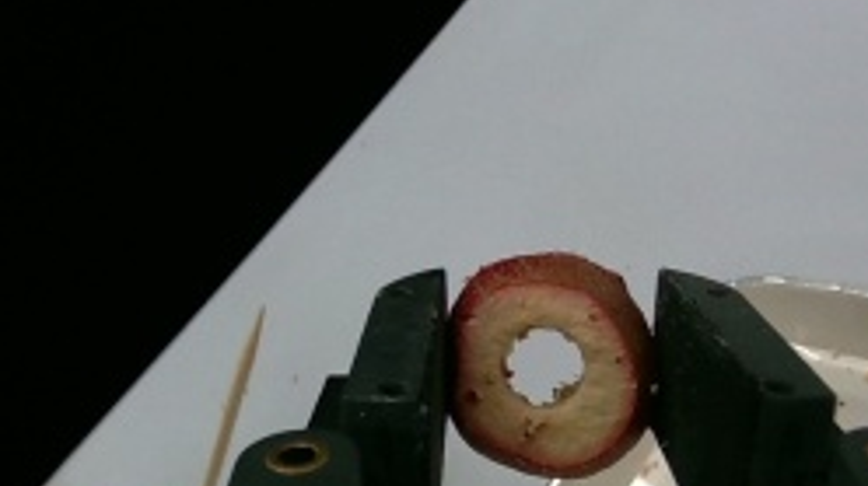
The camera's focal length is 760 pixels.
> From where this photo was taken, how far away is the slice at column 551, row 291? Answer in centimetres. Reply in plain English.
Relative to the camera, the slice at column 551, row 291 sits at a depth of 8.2 centimetres.
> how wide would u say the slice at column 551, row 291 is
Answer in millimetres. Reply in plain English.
The slice at column 551, row 291 has a width of 21 millimetres.
